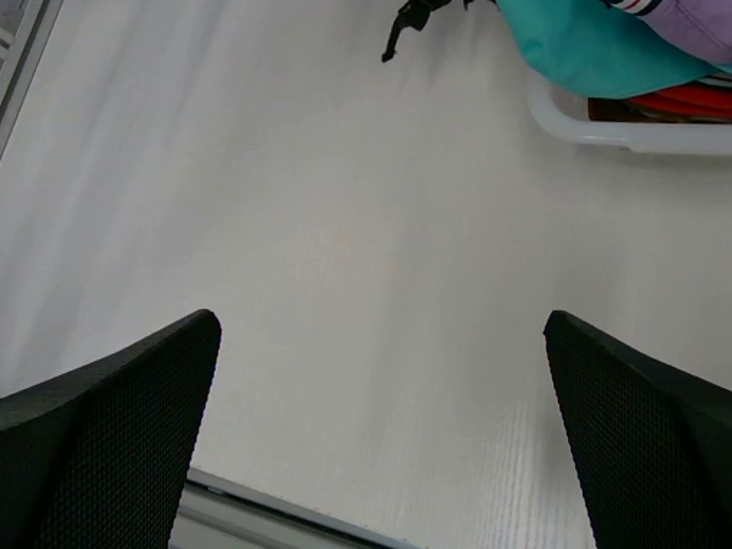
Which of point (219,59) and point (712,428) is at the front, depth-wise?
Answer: Point (712,428).
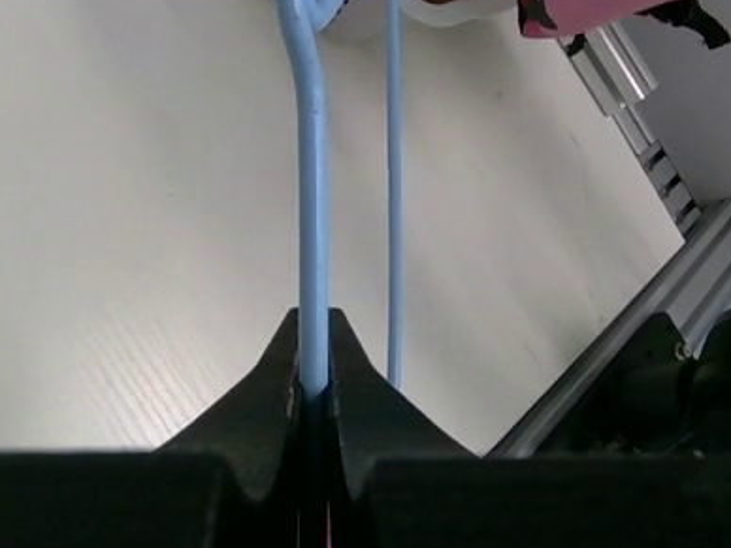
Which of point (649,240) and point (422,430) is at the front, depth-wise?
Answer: Point (422,430).
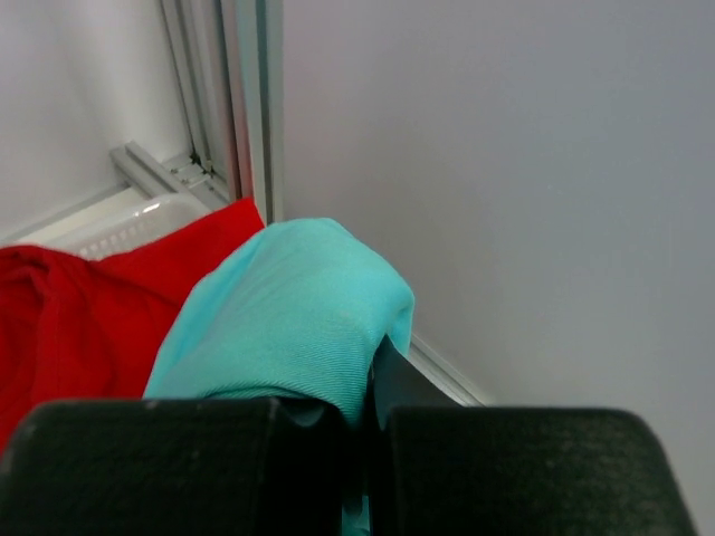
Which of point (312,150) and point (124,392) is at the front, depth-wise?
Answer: Point (124,392).
